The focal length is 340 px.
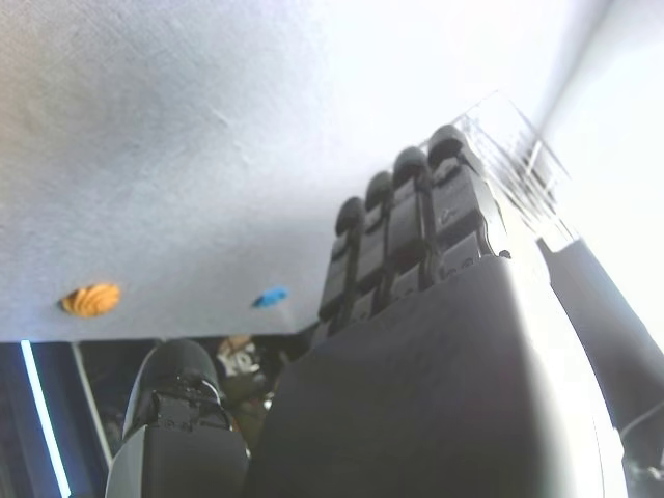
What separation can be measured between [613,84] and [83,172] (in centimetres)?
47.5

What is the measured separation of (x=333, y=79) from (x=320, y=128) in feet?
0.129

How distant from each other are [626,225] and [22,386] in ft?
2.830

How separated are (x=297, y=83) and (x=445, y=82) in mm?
139

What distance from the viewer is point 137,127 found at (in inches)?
6.91

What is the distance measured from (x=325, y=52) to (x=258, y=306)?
0.429 meters

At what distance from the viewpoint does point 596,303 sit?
0.610 meters

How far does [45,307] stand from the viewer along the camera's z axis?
0.880 feet

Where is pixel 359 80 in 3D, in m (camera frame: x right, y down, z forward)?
(0.003, -0.124, 0.229)

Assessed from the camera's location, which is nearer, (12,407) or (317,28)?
(317,28)

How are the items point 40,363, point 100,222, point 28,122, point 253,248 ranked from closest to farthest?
point 28,122
point 100,222
point 253,248
point 40,363

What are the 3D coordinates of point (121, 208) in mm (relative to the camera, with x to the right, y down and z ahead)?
(-150, -37, 219)

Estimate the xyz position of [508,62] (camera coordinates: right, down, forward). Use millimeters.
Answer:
(137, -181, 303)

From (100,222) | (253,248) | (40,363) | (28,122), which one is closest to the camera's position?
(28,122)

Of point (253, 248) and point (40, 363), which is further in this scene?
point (40, 363)

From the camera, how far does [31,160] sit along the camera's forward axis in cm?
16.1

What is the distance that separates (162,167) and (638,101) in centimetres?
44.4

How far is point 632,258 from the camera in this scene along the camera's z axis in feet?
1.636

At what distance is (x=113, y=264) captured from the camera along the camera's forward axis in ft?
0.875

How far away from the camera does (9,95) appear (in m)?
0.133

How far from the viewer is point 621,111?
36.8 centimetres

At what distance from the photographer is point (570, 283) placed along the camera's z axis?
64.4 centimetres
